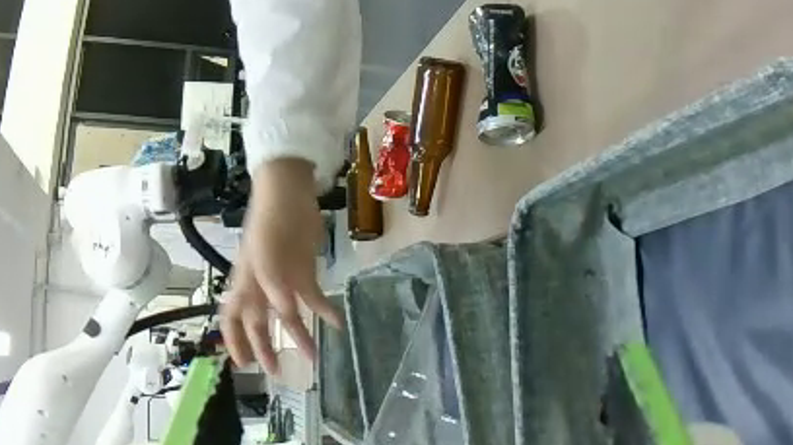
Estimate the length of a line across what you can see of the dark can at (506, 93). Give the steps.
Actual size ≈ 13.1 cm
Edges: (500, 5), (510, 145)
Size in pixels = sqrt((510 - 500)^2 + (145 - 5)^2) = 140 px
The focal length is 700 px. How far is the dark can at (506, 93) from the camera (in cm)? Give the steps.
Depth = focal length * actual size / size in pixels = 700 * 13.1 / 140 = 65.5 cm
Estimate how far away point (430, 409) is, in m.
0.796
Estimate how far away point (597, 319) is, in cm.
48.5
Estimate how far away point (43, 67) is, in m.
4.939
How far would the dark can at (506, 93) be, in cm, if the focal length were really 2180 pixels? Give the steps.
Depth = focal length * actual size / size in pixels = 2180 * 13.1 / 140 = 204.0 cm
